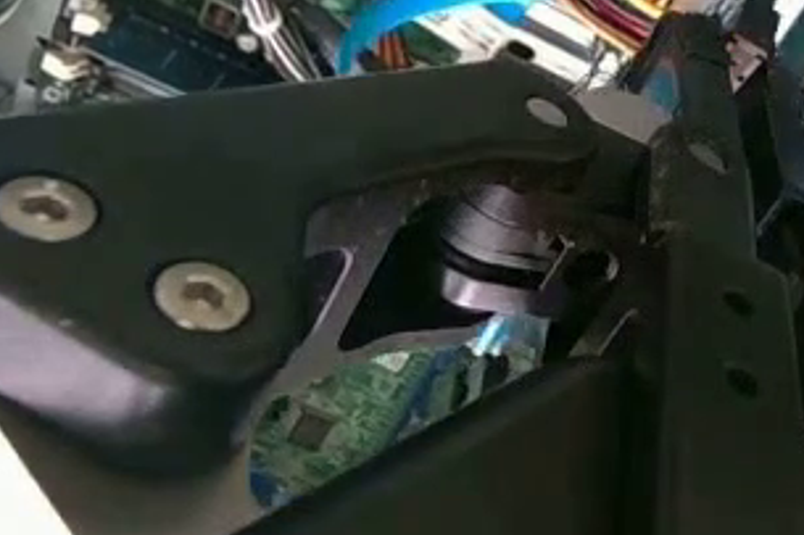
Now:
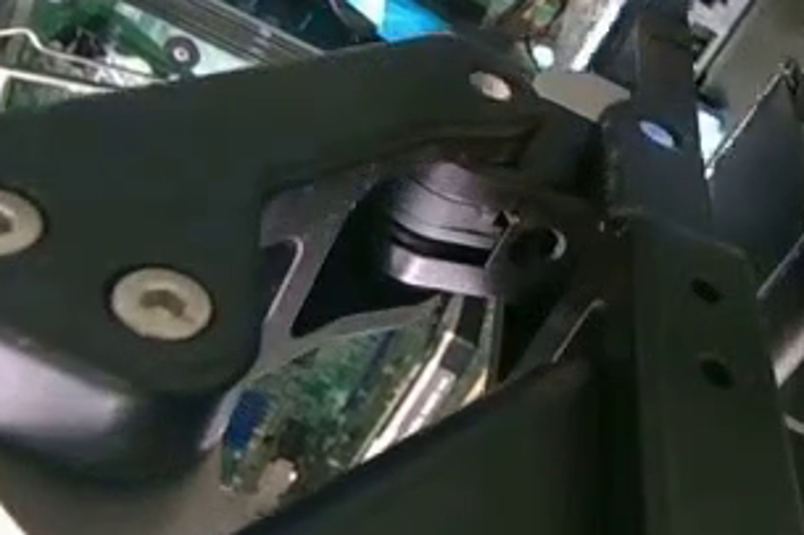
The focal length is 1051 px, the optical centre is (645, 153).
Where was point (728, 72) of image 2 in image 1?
hidden
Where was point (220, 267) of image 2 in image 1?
on the gripper
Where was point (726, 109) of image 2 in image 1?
hidden
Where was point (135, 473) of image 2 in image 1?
on the gripper
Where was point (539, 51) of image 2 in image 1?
hidden
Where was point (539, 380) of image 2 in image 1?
on the gripper
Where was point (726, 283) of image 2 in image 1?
on the gripper
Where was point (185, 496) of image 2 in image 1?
on the gripper
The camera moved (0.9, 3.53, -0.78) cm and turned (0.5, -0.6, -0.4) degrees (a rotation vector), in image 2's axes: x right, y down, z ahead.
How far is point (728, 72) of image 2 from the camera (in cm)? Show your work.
In image 1: hidden, so can't triangulate
Depth by eye ~ 20.4 cm
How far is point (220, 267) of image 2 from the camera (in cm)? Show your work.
In image 1: it moves with the camera, so can't triangulate
Depth by eye ~ 7.2 cm
